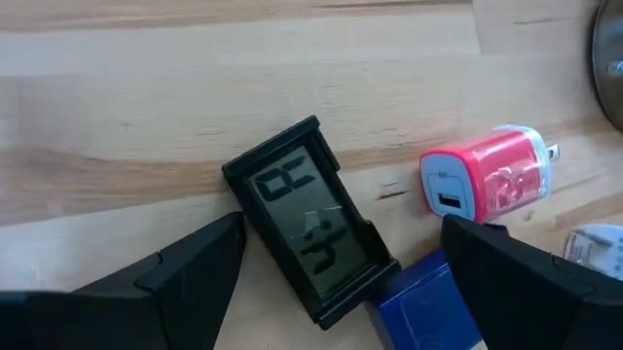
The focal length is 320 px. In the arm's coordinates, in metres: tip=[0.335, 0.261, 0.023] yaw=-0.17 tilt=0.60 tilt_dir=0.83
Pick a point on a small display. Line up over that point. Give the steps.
Small display: at (311, 233)
Spot straight below the gripper: (342, 232)
Offset right in the image ≈ -0.013 m
Offset up in the image ≈ 0.000 m
Image right, in the arm's axes = (cos(yaw), sin(yaw)) = (cos(-0.17), sin(-0.17)) = (0.986, -0.169)
Image up, in the arm's axes = (-sin(yaw), cos(yaw)) = (0.169, 0.986)
Move = offset right * image right + offset up * image up = -0.013 * (0.986, -0.169) + 0.000 * (0.169, 0.986) = (-0.013, 0.002) m
New position = tip + move = (0.335, 0.261) + (-0.013, 0.002) = (0.322, 0.263) m
Distance to move = sqrt((-0.013)^2 + 0.002^2) = 0.013 m
Lined up before the move (within 0.02 m)? 0.013 < 0.02, so yes
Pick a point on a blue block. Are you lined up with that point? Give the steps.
Blue block: at (427, 301)
Spot straight below the gripper: (342, 232)
Offset right in the image ≈ 0.026 m
Offset up in the image ≈ -0.024 m
Image right, in the arm's axes = (cos(yaw), sin(yaw)) = (cos(-0.17), sin(-0.17)) = (0.986, -0.169)
Image up, in the arm's axes = (-sin(yaw), cos(yaw)) = (0.169, 0.986)
Move = offset right * image right + offset up * image up = 0.026 * (0.986, -0.169) + (-0.024) * (0.169, 0.986) = (0.022, -0.028) m
New position = tip + move = (0.335, 0.261) + (0.022, -0.028) = (0.357, 0.233) m
Distance to move = sqrt(0.022^2 + (-0.028)^2) = 0.036 m
Lined up (within 0.02 m)? 0.036 >= 0.02, so no
